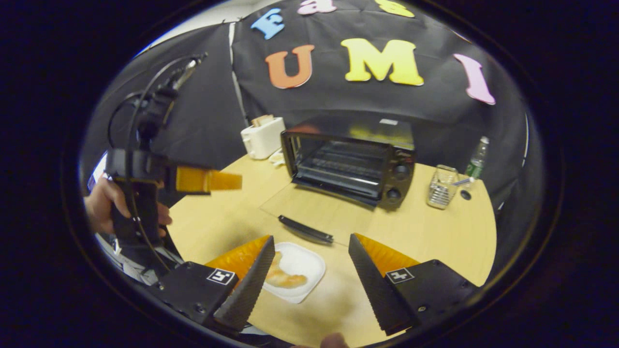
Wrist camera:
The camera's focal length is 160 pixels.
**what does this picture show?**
it's a fisheye view from a gripper over a table with a toaster oven, a plate of food and a few other kitchen items.

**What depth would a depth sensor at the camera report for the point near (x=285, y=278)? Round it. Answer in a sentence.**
The depth is 10 inches.

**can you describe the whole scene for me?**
a gripper with dark jaws and orange parts reaches over a light wooden table with a black toaster oven, a white toaster, a metal grater and a green bottle on it. a white plate with golden-brown food sits near the jaws, and a black-handled object lies just beyond it. black fabric hangs behind the table with big colorful letters on it, and someone's hand is holding another device on the left.

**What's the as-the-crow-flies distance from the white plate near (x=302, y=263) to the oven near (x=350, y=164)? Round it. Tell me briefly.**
Just about 14 inches.

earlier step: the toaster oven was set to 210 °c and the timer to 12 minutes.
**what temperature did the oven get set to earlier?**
it was set to 210 °c.

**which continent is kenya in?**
kenya is in africa.

